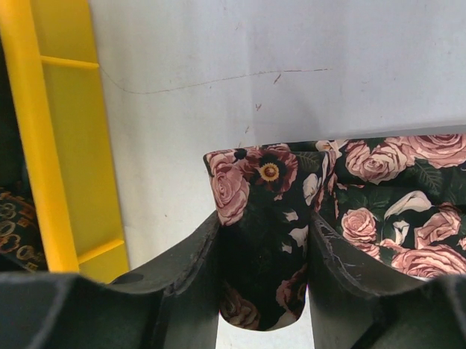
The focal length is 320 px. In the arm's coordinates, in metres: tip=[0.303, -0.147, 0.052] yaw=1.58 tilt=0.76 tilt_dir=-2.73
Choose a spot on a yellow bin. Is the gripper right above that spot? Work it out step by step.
Yellow bin: pixel (47, 35)
Going straight down, the gripper lands at: (293, 196)
Error right in the image ~ -0.135 m
Error up in the image ~ 0.092 m
Image right, in the arm's axes = (cos(yaw), sin(yaw)) = (cos(1.58), sin(1.58)) = (-0.009, 1.000)
Image up, in the arm's axes = (-sin(yaw), cos(yaw)) = (-1.000, -0.009)
Move = error right * image right + error up * image up = -0.135 * (-0.009, 1.000) + 0.092 * (-1.000, -0.009) = (-0.091, -0.136) m
Goal = tip + move = (0.303, -0.147) + (-0.091, -0.136) = (0.212, -0.283) m
Length of the move = sqrt((-0.091)**2 + (-0.136)**2) = 0.164 m
Lined up (within 0.02 m)? 0.164 >= 0.02, so no
